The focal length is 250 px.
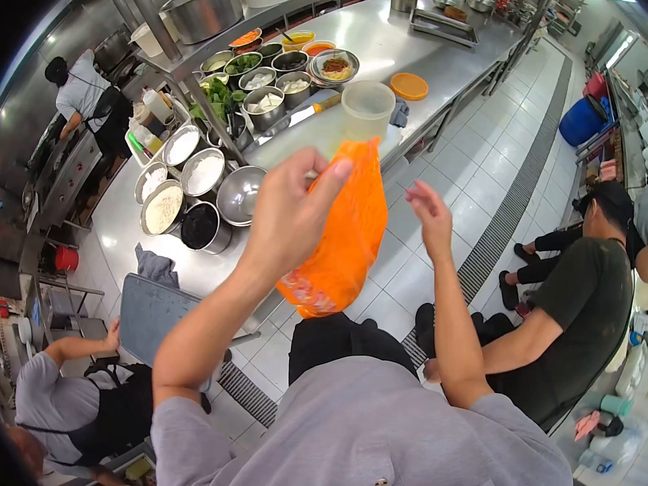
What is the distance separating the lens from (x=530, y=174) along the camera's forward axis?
158.6 cm

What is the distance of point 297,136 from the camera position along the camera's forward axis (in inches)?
29.94

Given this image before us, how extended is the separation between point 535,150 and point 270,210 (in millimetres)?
2652

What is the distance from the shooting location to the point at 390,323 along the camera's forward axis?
142.7 centimetres

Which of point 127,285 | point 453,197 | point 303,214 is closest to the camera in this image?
point 303,214

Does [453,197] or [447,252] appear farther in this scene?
[453,197]

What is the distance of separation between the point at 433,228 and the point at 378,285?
3.555 ft

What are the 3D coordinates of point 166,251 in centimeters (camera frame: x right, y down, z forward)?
(-54.7, 2.3, 74.6)

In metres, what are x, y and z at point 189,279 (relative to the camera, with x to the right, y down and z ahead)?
(-0.426, 0.110, 0.699)

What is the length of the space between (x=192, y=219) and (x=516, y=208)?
6.847 ft

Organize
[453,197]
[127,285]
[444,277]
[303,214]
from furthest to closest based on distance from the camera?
[453,197] → [127,285] → [444,277] → [303,214]

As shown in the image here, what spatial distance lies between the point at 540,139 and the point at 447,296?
2568 millimetres

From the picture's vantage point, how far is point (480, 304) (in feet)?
4.452

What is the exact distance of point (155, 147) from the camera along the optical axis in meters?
0.715

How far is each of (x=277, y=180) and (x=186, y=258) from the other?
675 millimetres

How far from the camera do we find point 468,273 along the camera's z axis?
145.7 centimetres

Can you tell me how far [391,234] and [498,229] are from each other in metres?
0.870

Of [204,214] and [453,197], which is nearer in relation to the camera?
[204,214]

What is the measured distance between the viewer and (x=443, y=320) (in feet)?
1.325

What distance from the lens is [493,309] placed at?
52.81 inches

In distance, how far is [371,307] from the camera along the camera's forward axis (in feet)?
4.845

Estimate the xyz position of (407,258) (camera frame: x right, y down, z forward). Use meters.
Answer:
(0.524, 0.095, 1.517)
